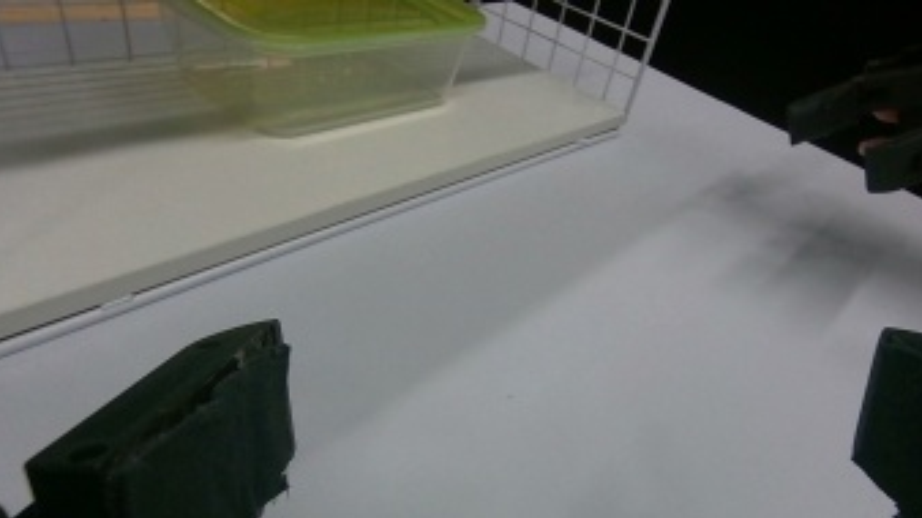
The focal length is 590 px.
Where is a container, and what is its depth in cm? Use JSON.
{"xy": [312, 64], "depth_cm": 26.5}
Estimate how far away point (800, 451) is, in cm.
22.8
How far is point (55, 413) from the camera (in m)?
0.166
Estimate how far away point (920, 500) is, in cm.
7.7
